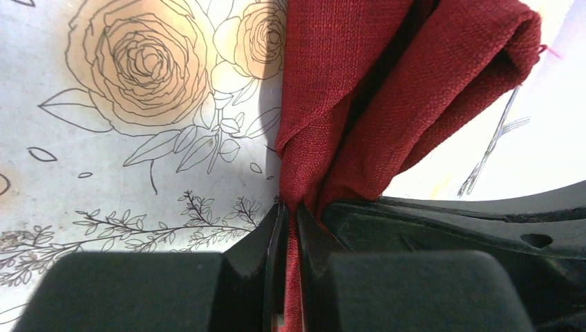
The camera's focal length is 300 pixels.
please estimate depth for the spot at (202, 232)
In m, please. 0.121
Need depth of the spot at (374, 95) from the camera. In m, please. 0.131
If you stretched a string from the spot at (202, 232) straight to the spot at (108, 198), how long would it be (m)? 0.041
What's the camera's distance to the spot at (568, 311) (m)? 0.098
